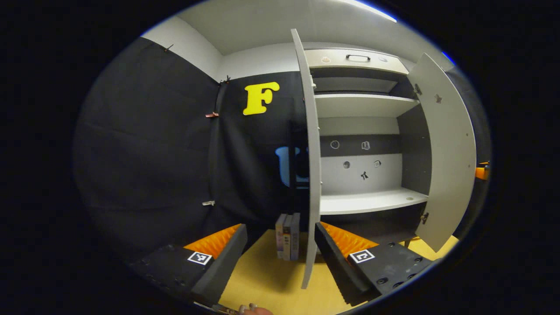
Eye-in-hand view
[request] From this vantage point, how far off is the point at <337, 156>?
a. 47.3 centimetres
b. 68.6 centimetres
[reply] b
[request] Say the depth of the point at <210, 131>.
a. 68.2 centimetres
b. 95.9 centimetres
[reply] b
[request] Range to the point at <250, 124>?
a. 716.8 centimetres
b. 102.1 centimetres
c. 374.3 centimetres
d. 195.5 centimetres
[reply] b
[request] Figure out whether the point at <330, 250> or the point at <347, 130> is nearer the camera.
a. the point at <330, 250>
b. the point at <347, 130>
[reply] a
[request] Camera distance of the point at <365, 86>?
a. 25.6 centimetres
b. 54.7 centimetres
[reply] b
[request] Are the camera and the point at <332, 157> separated by more than 100 centimetres?
a. Yes
b. No
[reply] b
[request] How far is the point at <332, 157> to the point at <330, 250>?
a. 39.2 centimetres
b. 111.2 centimetres
c. 66.0 centimetres
[reply] c
